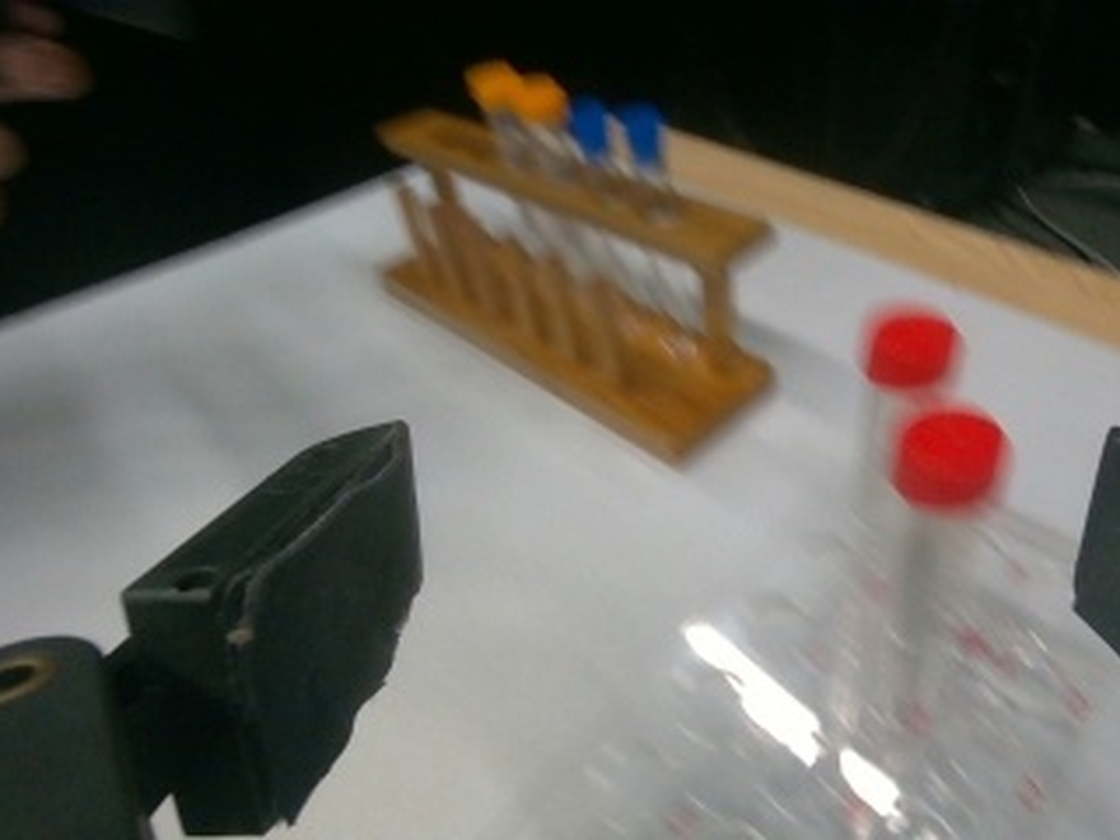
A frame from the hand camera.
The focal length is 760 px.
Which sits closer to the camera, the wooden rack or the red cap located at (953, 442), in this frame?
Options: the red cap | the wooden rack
the red cap
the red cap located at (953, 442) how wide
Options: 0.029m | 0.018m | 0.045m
0.018m
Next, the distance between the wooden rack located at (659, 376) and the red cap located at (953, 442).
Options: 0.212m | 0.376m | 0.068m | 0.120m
0.212m
